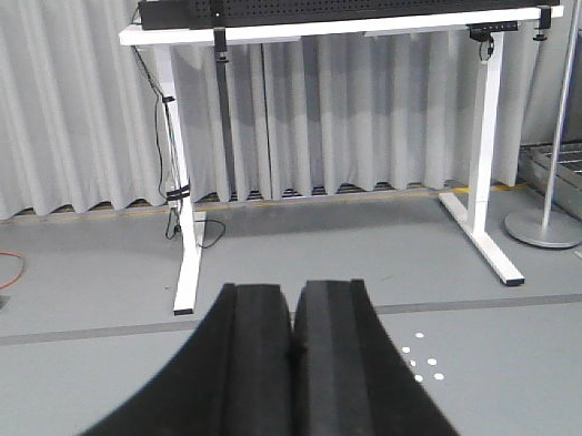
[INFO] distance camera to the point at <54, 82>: 2.05 meters
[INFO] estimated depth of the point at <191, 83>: 2.12 meters
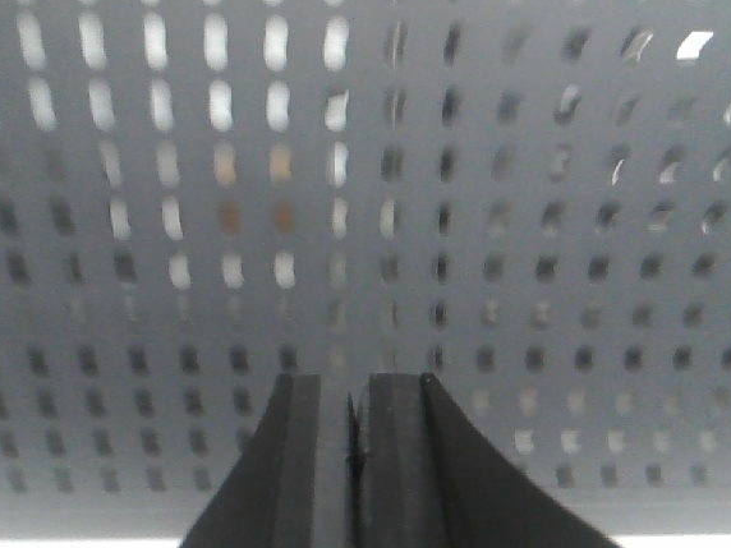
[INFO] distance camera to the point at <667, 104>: 0.16 meters
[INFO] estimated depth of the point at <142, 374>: 0.19 meters
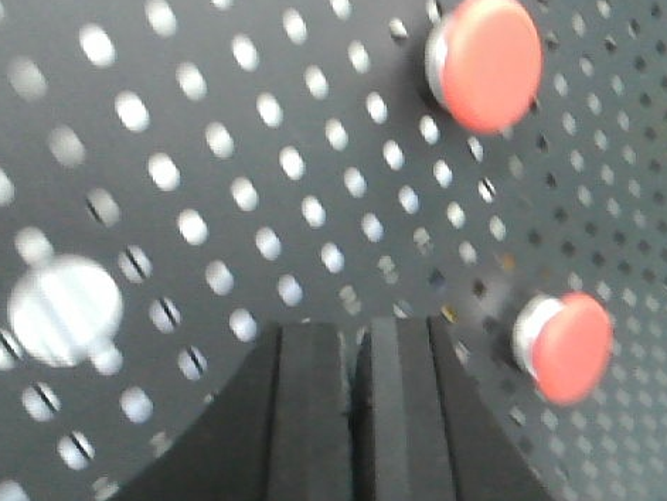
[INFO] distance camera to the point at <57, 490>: 0.18 meters
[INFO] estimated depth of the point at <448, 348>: 0.10 meters
